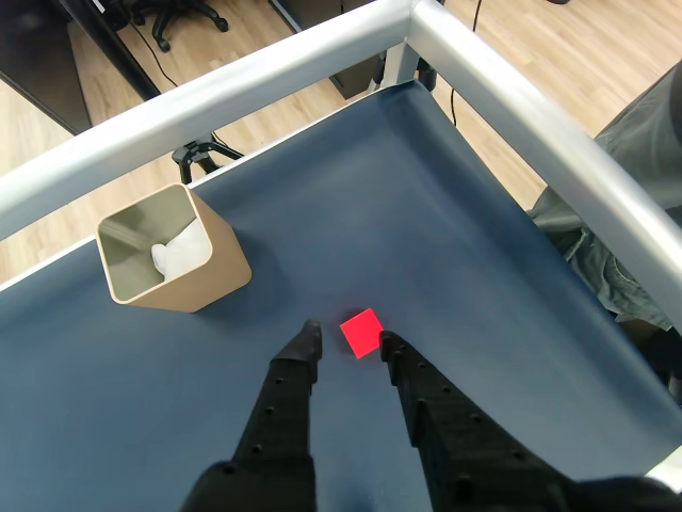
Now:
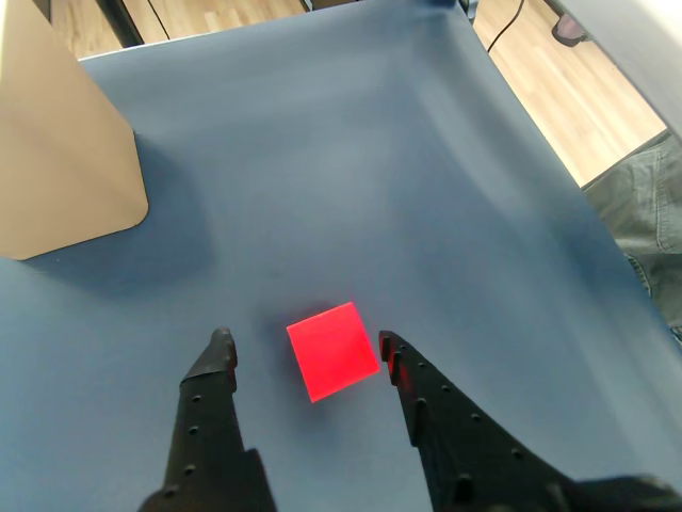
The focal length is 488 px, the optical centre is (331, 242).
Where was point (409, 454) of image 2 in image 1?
[388, 388]
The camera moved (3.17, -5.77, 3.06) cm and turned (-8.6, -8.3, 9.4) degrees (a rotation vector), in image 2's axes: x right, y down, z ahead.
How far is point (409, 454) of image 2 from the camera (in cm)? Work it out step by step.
Match in image 1: (388, 388)
Lens distortion: too large to triangulate
Estimated depth ~ 17.5 cm
